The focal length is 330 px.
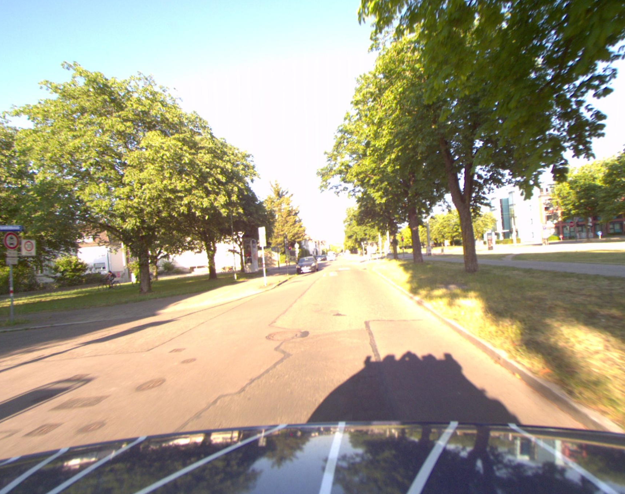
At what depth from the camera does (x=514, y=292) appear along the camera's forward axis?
8.93 metres

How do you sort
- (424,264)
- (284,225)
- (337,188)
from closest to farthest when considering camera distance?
(424,264)
(337,188)
(284,225)

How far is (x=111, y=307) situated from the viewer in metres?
15.0

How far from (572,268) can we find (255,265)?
2749 centimetres

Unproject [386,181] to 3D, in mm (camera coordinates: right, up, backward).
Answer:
(4546, 3907, -19525)

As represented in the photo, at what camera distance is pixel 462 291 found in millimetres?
10048

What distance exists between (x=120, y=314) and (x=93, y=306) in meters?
3.17

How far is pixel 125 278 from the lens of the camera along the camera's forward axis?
153 feet

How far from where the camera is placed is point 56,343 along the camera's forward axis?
8.71 metres

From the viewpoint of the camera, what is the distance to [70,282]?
38815 mm

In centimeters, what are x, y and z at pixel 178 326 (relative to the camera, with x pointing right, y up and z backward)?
(-354, -215, -929)

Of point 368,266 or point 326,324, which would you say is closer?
point 326,324

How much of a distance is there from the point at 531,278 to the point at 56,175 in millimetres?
20214

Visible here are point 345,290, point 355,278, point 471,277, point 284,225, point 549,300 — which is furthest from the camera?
point 284,225

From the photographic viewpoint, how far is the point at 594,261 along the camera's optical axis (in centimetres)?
1419

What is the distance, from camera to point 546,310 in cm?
630

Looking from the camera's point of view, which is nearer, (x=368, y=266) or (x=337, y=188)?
(x=337, y=188)

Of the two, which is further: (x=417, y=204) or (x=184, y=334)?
(x=417, y=204)

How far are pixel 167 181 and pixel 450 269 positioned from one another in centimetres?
1397

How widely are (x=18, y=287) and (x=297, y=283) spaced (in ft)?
95.4

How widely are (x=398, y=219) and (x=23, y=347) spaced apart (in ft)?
97.3

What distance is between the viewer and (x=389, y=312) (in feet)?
28.6

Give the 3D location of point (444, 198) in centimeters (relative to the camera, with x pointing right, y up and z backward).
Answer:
(968, 350, -2332)
